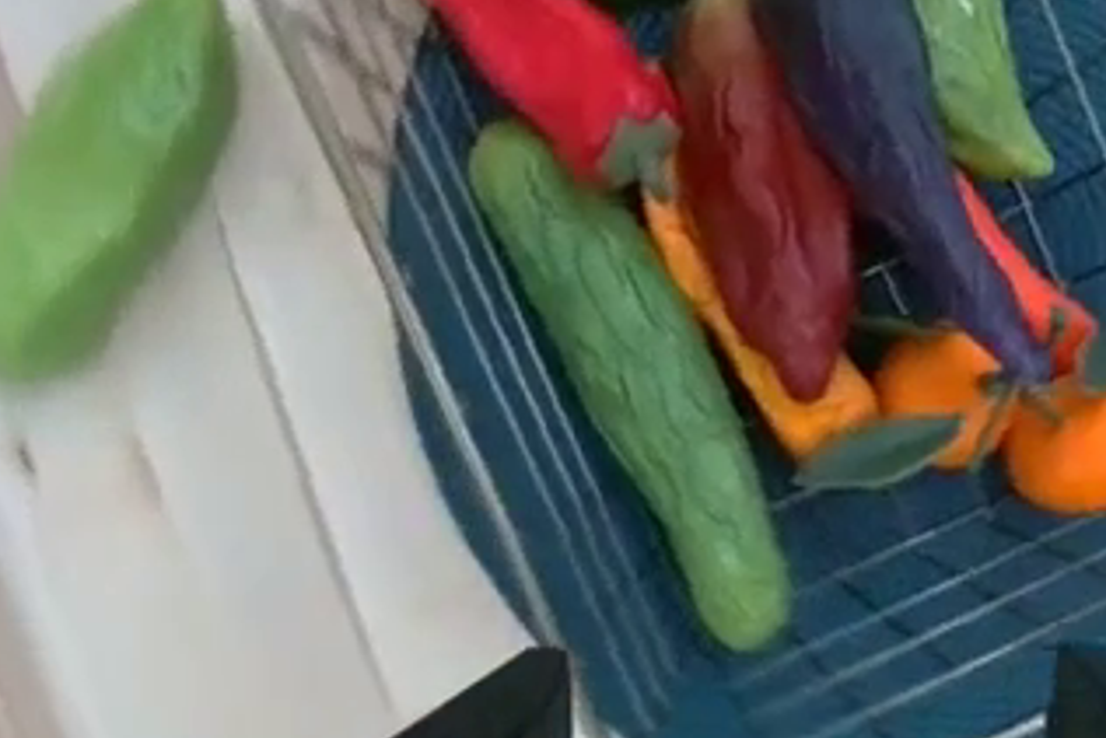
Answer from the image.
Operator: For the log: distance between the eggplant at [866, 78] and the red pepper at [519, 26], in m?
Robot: 0.096 metres.
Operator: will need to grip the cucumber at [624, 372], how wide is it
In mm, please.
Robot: 40 millimetres.
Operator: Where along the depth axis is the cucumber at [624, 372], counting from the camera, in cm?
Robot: 32.1 centimetres.
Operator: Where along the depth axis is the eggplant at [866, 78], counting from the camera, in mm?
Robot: 295 millimetres.
